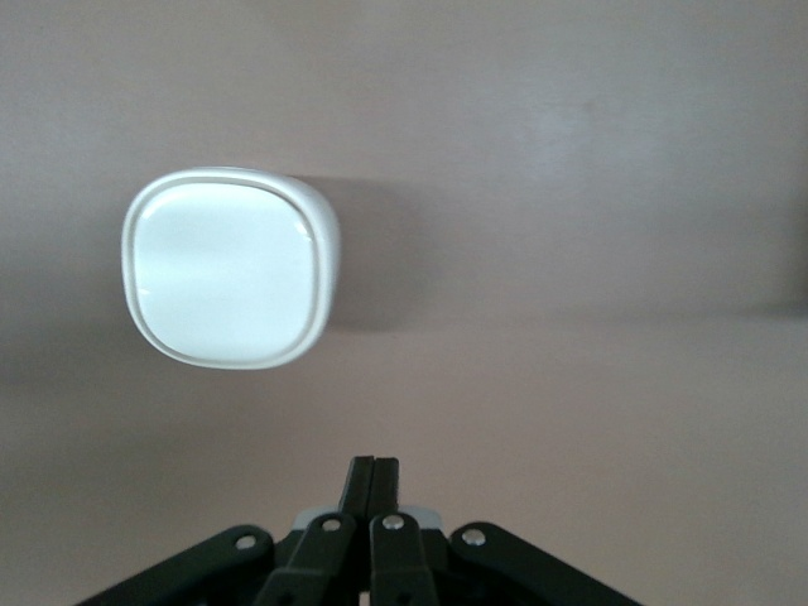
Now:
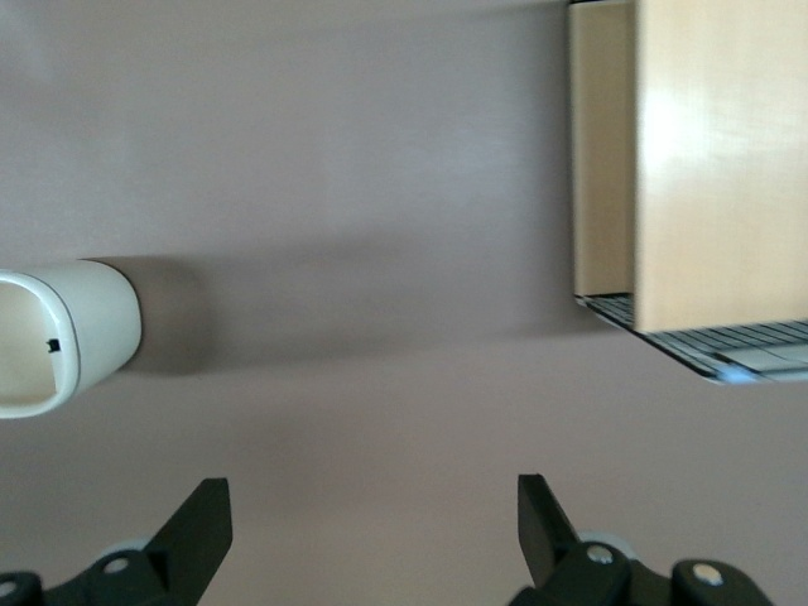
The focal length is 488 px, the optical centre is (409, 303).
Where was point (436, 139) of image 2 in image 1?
[729, 72]
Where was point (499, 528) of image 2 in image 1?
[691, 521]
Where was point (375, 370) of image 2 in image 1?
[600, 340]
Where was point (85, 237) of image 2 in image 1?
[284, 151]
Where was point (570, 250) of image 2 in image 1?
out of view
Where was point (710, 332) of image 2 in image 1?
out of view
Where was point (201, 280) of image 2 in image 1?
[419, 218]
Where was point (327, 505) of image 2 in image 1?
[512, 489]
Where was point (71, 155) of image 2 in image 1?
[284, 43]
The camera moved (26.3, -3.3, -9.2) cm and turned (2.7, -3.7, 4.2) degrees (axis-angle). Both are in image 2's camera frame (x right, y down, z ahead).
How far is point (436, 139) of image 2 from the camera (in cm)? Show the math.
Match in image 1: (729, 72)
Lens distortion: small
With the camera's turn undone = (729, 72) rotated by (-2.7, 3.7, -4.2) degrees = (750, 66)
Shift in x = 750 - 436 = 314 px
Pixels from centre = 750 - 409 = 341 px
Depth = (focal length · move right - pixels from centre · move ahead) / shift = (488 · 26.3 - 341 · (-9.2)) / 314 = (12834.4 - (-3137.2)) / 314 = 15971.6 / 314 = 50.9 cm
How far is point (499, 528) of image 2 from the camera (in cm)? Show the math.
Match in image 1: (691, 521)
Lens distortion: small
With the camera's turn undone = (691, 521) rotated by (-2.7, 3.7, -4.2) degrees = (759, 535)
Shift in x = 759 - 499 = 260 px
Pixels from centre = 759 - 409 = 350 px
Depth = (focal length · move right - pixels from centre · move ahead) / shift = (488 · 26.3 - 350 · (-9.2)) / 260 = (12834.4 - (-3220)) / 260 = 16054.4 / 260 = 61.7 cm
